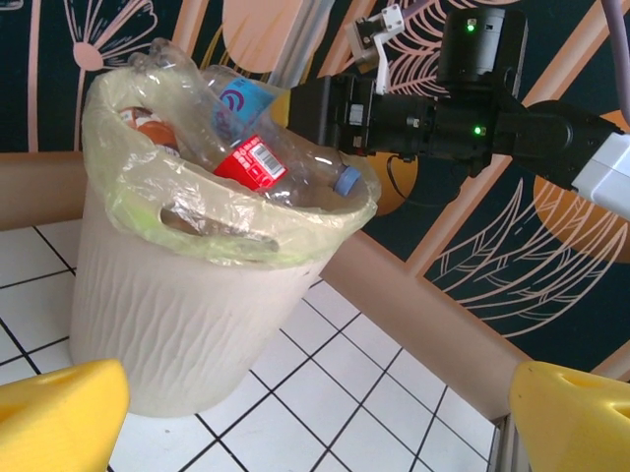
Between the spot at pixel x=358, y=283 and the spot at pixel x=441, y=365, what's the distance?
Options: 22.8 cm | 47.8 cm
22.8 cm
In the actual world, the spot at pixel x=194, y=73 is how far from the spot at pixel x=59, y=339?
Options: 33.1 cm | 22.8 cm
33.1 cm
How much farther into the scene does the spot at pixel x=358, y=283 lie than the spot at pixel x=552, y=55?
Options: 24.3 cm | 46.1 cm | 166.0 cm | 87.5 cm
24.3 cm
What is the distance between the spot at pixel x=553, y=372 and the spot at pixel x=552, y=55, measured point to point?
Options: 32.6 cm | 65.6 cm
65.6 cm
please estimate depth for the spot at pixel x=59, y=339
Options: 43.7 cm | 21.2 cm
43.7 cm
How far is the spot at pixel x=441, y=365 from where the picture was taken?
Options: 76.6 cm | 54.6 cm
76.6 cm
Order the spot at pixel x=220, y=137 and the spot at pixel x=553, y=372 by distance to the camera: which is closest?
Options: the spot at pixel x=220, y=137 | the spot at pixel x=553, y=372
the spot at pixel x=553, y=372
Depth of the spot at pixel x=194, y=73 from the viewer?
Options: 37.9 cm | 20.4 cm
37.9 cm
